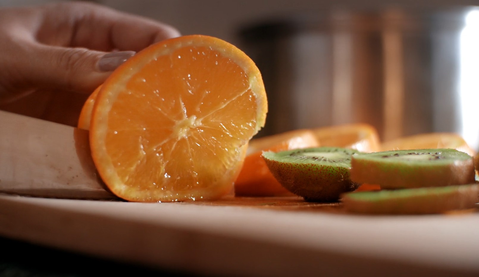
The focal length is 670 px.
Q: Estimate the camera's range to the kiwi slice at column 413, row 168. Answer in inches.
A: about 9.7 in
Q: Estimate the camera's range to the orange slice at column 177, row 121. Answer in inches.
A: about 11.3 in
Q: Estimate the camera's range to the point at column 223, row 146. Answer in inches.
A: about 11.8 in
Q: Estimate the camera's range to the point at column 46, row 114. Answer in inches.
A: about 14.5 in
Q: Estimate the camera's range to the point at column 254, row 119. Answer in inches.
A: about 11.8 in
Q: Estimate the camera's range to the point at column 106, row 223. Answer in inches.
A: about 8.6 in
